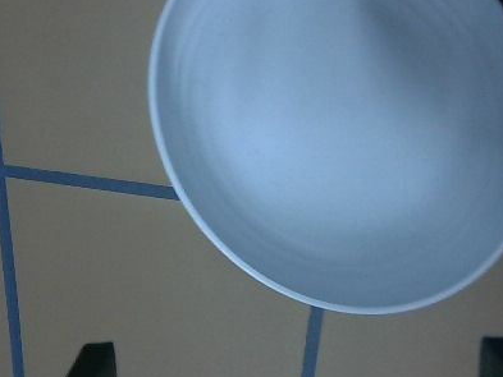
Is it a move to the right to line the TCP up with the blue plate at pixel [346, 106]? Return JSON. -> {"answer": true}
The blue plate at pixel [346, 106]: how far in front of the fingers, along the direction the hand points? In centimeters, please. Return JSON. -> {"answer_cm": 19.8}
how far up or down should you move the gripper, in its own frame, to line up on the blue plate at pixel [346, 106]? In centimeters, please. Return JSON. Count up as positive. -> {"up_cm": 5.5}
